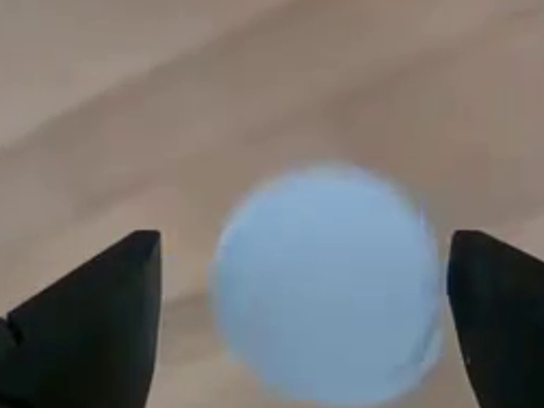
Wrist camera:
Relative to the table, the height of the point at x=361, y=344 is 6.7 cm.
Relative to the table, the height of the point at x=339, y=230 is 6.9 cm.
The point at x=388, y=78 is 0.0 cm above the table.
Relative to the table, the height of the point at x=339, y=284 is 6.8 cm.
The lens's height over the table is 17.6 cm.
